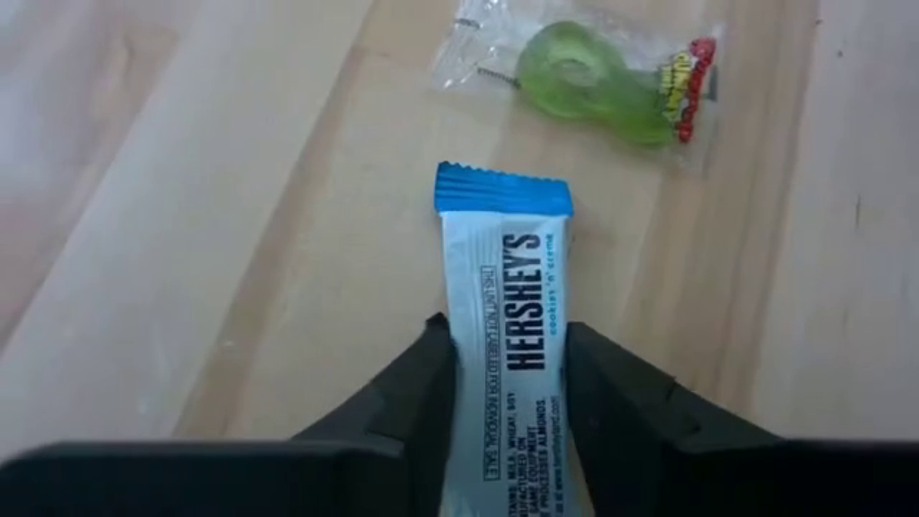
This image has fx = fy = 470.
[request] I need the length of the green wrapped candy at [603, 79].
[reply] 40 mm
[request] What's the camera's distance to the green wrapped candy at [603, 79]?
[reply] 111 mm
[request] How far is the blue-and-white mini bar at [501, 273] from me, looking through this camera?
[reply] 93 mm
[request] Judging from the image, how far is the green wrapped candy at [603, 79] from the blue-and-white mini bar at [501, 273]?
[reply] 56 mm
